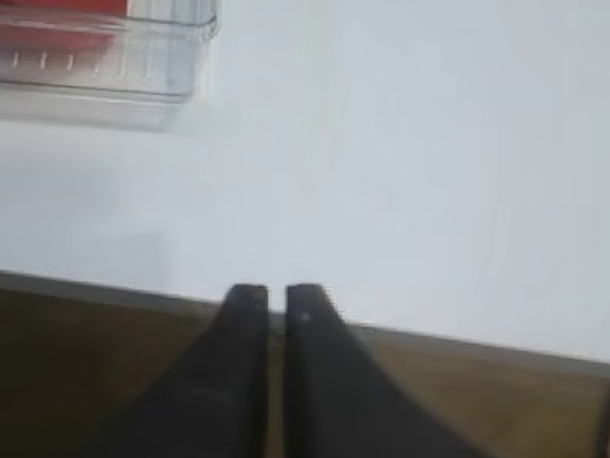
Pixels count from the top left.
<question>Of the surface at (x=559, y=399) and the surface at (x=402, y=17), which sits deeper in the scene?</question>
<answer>The surface at (x=559, y=399).</answer>
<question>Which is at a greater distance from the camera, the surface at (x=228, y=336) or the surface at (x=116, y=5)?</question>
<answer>The surface at (x=116, y=5).</answer>
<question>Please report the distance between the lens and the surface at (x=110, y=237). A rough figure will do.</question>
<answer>Roughly 28 cm.</answer>
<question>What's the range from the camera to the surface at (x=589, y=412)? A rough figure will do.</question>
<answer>Roughly 113 cm.</answer>
